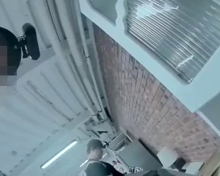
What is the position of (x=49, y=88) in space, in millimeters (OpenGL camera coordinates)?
(-1042, 21, -2186)

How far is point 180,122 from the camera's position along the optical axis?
85.8 cm

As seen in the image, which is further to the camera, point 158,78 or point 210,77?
point 158,78

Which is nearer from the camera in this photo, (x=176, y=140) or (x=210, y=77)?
(x=210, y=77)

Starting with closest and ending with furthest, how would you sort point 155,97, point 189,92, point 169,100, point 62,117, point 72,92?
point 189,92 < point 169,100 < point 155,97 < point 72,92 < point 62,117

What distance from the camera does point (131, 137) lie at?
9.342 feet

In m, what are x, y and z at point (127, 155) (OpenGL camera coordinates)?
(0.258, -1.297, -2.135)

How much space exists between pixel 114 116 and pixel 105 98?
29.17 inches

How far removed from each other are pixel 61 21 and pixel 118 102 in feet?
4.778

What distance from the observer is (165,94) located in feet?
2.833

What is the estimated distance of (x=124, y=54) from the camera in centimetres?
111.3

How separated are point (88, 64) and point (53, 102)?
121.5 cm

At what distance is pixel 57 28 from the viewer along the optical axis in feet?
5.218

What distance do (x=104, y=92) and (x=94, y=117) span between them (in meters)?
0.830

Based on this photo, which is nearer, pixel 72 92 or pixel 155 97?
pixel 155 97

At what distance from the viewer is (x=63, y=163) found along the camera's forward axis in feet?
12.317

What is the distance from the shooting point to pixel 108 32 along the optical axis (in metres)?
0.457

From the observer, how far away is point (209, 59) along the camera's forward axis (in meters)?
0.165

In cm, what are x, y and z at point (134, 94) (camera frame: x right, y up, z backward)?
(27.0, -7.1, -138.9)

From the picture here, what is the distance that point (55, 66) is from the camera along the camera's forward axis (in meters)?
1.977

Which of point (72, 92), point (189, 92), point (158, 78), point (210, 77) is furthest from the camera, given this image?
point (72, 92)

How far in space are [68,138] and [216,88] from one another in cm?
373.5

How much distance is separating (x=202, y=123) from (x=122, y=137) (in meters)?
2.820
